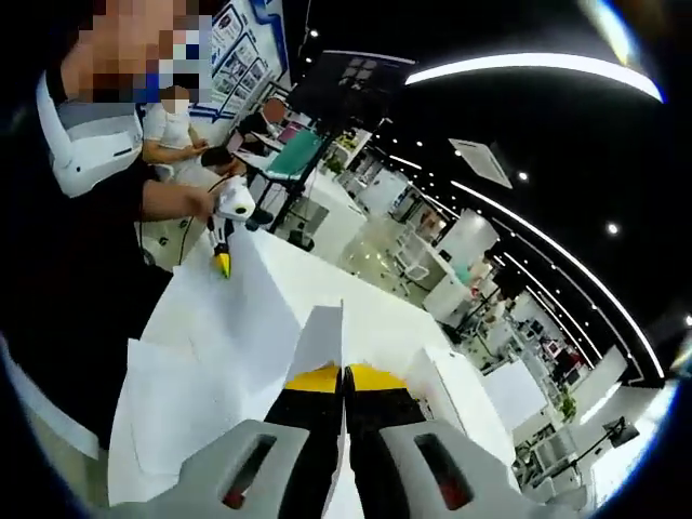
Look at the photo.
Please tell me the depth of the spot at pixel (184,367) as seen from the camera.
0.27 metres.
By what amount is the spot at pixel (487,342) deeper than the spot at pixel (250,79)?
1.35 metres.
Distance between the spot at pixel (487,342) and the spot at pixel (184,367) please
5.19 metres.
